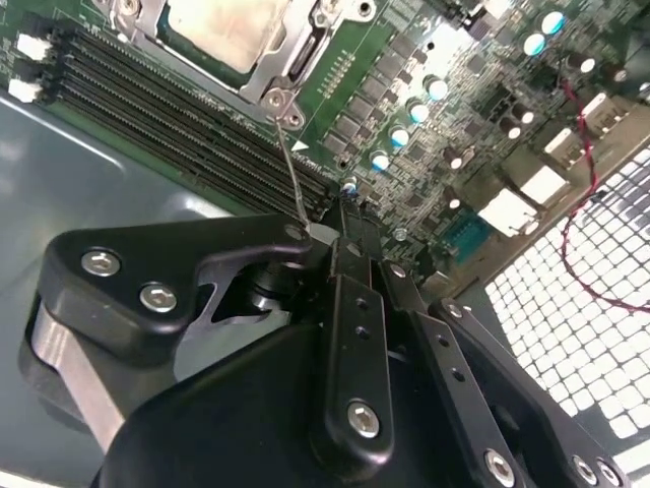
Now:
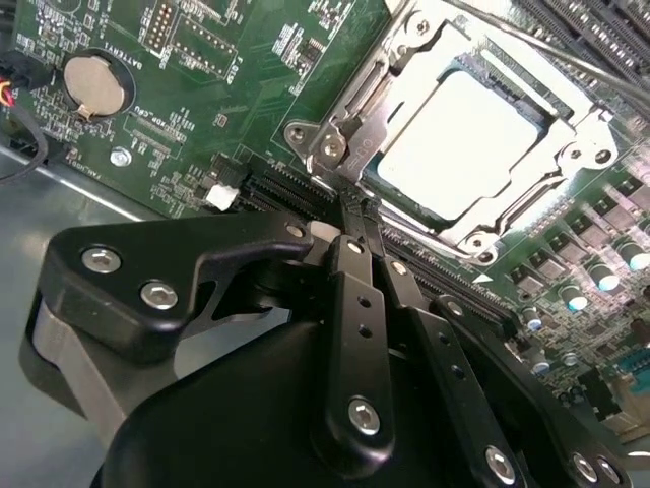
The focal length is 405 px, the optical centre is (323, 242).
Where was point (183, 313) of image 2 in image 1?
on the gripper
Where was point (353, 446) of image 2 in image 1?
on the gripper
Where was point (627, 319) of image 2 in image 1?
[438, 187]
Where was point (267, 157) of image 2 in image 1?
[82, 20]
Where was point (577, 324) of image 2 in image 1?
[397, 195]
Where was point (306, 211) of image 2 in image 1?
[126, 76]
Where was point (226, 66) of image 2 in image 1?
out of view
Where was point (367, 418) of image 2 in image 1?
on the gripper
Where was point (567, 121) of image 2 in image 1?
out of view
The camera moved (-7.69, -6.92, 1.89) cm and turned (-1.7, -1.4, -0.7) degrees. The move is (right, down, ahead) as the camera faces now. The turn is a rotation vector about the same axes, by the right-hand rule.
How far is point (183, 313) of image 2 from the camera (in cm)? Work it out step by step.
In image 1: it moves with the camera, so can't triangulate
Estimated depth ≈ 7.0 cm
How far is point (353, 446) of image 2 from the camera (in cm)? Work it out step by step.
In image 1: it moves with the camera, so can't triangulate
Estimated depth ≈ 5.8 cm
